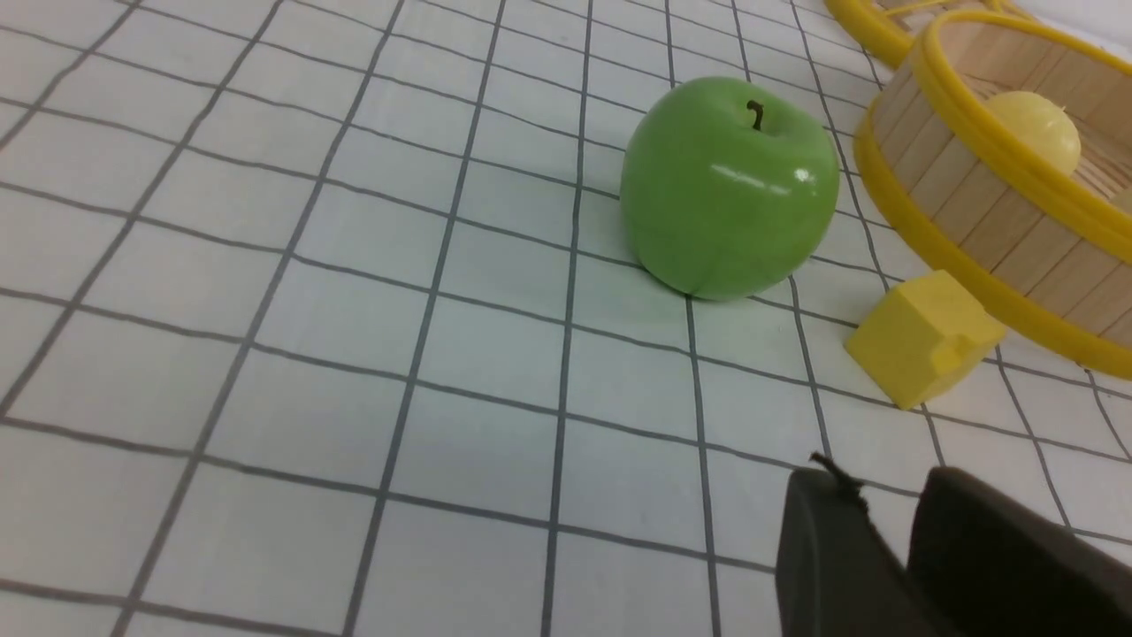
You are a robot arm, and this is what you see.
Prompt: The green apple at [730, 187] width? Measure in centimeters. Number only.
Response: 7.7

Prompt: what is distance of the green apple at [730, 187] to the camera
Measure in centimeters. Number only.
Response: 26.4

